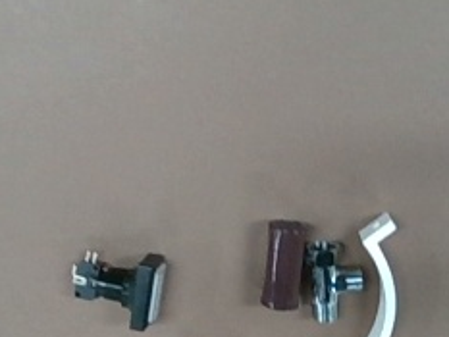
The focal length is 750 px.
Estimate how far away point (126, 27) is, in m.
0.510
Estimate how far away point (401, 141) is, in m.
0.532
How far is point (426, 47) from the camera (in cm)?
51.4
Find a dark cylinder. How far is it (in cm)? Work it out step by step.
Location: (284, 255)
Endpoints: (279, 309), (289, 219)
Span in pixels = √((289 - 279)² + (309 - 219)²) = 91 px
Actual span ≈ 6.5 cm
Distance from the camera = focal length · actual span / span in pixels = 750 · 6.5 / 91 = 53.6 cm
